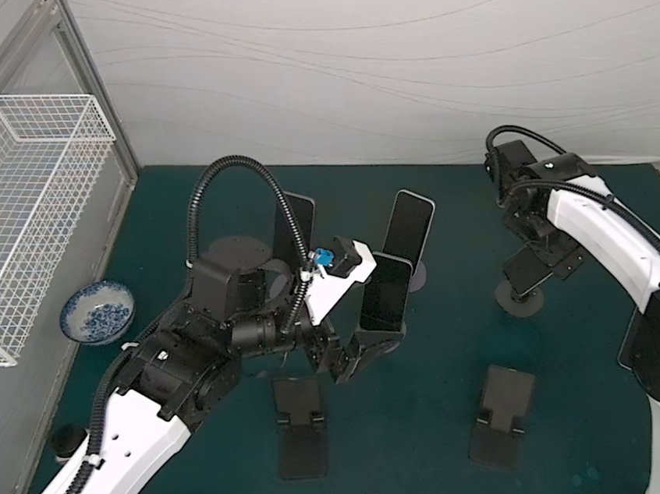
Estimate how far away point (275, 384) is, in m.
0.800
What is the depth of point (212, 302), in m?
0.516
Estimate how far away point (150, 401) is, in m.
0.477
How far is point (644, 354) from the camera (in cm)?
57.0
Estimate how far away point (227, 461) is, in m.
0.849
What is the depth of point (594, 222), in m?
0.627
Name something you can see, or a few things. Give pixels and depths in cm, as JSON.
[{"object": "back right round stand", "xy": [526, 305], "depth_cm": 103.1}, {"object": "back left phone", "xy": [292, 227], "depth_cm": 55.2}, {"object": "back centre phone", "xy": [412, 217], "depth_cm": 97.2}, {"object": "blue white ceramic bowl", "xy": [109, 307], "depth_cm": 99.8}]
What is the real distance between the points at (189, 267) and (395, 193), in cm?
50.1
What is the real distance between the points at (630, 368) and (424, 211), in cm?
44.0
